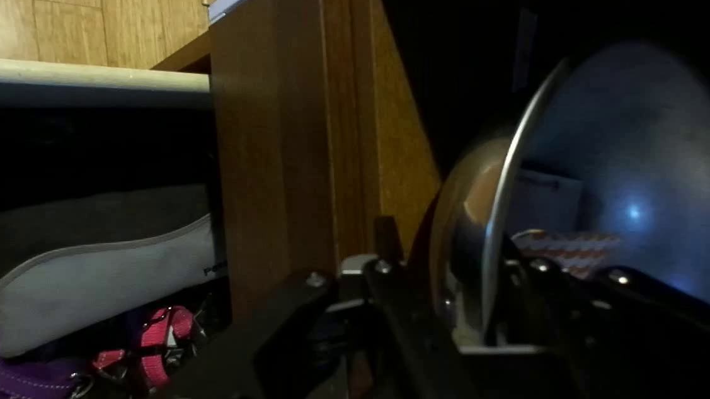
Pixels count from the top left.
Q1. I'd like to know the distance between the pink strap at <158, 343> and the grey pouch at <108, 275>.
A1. About 3.0 in.

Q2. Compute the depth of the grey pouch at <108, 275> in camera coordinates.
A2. Roughly 13.7 in.

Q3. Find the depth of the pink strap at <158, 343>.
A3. Around 15.2 in.

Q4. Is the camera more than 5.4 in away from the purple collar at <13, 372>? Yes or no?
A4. Yes.

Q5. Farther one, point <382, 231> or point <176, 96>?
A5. I'd go with point <176, 96>.

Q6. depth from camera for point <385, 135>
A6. About 7.7 in.

